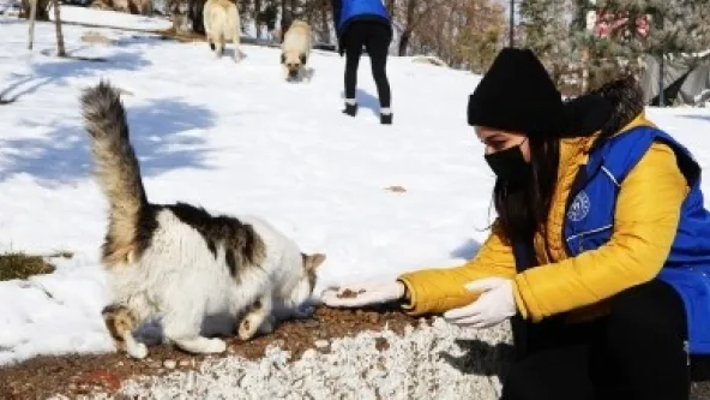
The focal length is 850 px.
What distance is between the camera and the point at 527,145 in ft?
9.49

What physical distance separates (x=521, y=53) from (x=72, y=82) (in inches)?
412

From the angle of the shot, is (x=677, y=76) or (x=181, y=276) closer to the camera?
(x=181, y=276)

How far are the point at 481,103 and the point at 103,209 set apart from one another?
3.61 m

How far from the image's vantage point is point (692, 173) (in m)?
2.90

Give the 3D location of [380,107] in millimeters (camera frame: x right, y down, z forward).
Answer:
(332, -1221, 11229)

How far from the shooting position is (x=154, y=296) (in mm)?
2706

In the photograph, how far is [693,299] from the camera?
9.68ft

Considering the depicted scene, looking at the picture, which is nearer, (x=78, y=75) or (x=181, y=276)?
(x=181, y=276)

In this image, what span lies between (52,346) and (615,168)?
1976 millimetres

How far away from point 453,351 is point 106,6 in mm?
28986

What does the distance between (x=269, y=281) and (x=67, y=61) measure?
1229cm

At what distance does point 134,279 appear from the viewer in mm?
2695

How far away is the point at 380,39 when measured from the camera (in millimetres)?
10553

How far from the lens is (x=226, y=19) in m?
15.9

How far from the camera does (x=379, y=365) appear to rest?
9.85ft

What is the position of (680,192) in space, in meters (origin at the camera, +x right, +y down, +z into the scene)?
(1.04, -0.03, 2.80)

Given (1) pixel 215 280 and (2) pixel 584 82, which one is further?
(2) pixel 584 82

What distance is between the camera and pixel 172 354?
8.75 feet

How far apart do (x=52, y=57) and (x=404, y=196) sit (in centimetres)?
996

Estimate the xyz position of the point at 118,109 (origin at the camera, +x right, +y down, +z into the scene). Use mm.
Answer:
(-760, -288, 2679)

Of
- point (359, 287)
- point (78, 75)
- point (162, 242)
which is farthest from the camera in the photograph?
point (78, 75)

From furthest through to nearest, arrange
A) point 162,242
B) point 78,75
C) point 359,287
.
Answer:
point 78,75 → point 359,287 → point 162,242
